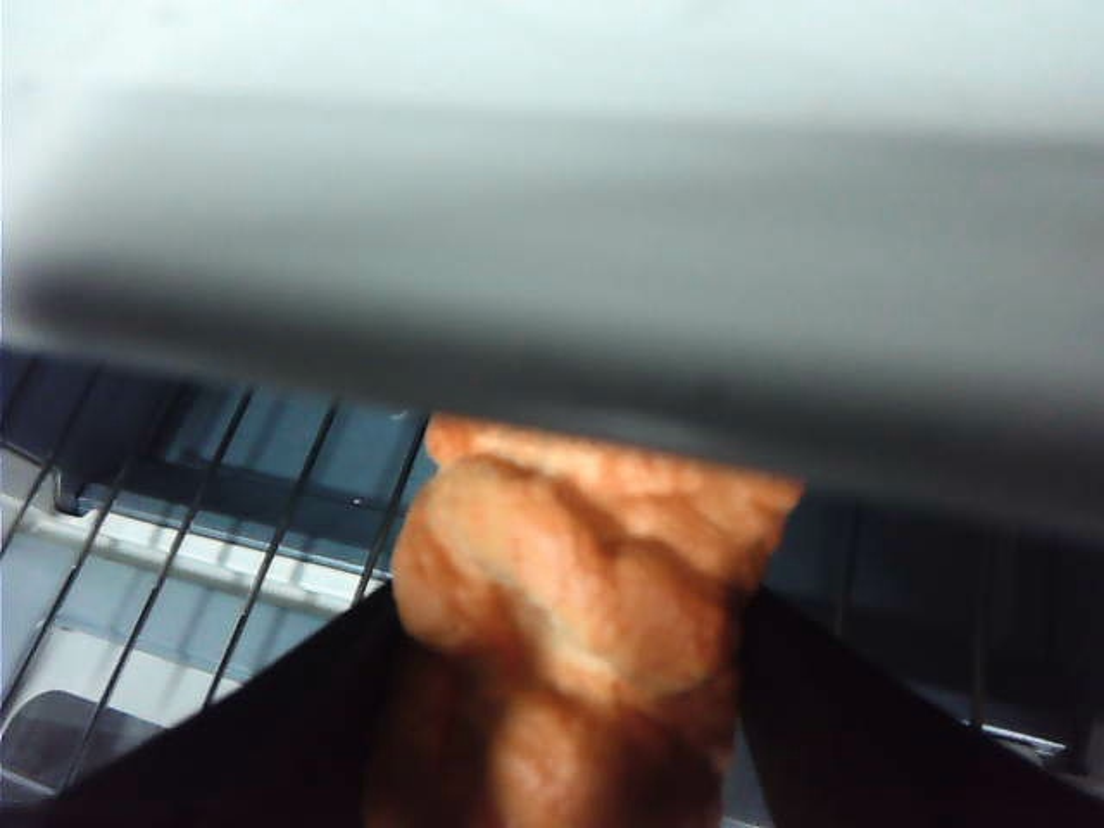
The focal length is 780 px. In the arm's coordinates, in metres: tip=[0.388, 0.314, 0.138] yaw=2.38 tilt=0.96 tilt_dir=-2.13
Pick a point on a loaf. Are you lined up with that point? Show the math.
Loaf: pixel (578, 604)
Spot straight below the gripper: (571, 598)
Error right in the image ~ 0.010 m
Error up in the image ~ -0.012 m
Image right, in the arm's axes = (cos(yaw), sin(yaw)) = (cos(2.38), sin(2.38)) = (-0.724, 0.690)
Image up, in the arm's axes = (-sin(yaw), cos(yaw)) = (-0.690, -0.724)
Move = error right * image right + error up * image up = 0.010 * (-0.724, 0.690) + (-0.012) * (-0.690, -0.724) = (0.001, 0.016) m
New position = tip + move = (0.388, 0.314) + (0.001, 0.016) = (0.389, 0.330) m
Length of the move = sqrt(0.001**2 + 0.016**2) = 0.016 m
Lined up (within 0.02 m)? 0.016 < 0.02, so yes
